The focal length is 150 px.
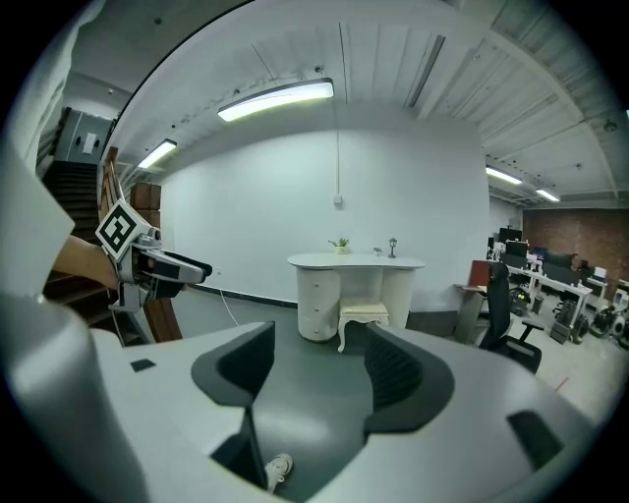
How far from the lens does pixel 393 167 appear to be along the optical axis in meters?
1.438

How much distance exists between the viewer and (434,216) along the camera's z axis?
1.420m

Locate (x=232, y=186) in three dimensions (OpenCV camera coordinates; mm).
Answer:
(-1194, -921, 1848)

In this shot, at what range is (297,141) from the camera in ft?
5.238

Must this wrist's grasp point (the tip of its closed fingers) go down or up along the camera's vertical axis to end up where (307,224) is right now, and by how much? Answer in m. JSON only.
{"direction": "up", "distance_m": 0.363}

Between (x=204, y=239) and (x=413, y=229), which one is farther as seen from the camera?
(x=204, y=239)

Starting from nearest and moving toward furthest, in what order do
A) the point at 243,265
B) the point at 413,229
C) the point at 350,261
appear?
the point at 350,261 < the point at 413,229 < the point at 243,265

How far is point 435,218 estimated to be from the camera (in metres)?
1.420

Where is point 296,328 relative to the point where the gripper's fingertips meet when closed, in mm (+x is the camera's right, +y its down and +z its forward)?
(-213, 795, 1394)

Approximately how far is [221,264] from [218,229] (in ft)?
1.787

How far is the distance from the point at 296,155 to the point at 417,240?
1743 mm

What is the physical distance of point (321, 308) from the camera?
48.16 inches

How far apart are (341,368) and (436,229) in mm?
1739

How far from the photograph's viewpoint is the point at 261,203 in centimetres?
179.4

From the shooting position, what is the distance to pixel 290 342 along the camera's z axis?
1283 millimetres

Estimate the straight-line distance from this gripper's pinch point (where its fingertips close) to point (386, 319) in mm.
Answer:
1200

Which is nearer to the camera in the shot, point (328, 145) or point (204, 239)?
point (328, 145)

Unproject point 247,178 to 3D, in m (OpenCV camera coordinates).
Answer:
(-0.939, -0.985, 1.789)

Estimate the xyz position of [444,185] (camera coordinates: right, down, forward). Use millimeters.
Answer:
(1505, -773, 1338)

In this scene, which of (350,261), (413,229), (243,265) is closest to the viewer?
(350,261)

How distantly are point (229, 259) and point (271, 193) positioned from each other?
1160mm

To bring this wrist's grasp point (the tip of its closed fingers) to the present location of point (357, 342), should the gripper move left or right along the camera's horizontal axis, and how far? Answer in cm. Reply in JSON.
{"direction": "right", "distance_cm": 39.8}

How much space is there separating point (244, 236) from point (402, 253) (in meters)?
2.014

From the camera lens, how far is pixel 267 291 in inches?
76.81

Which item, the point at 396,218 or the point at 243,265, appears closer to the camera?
the point at 396,218

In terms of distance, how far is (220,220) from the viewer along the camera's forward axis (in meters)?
1.962

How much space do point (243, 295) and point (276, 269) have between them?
74.6 cm
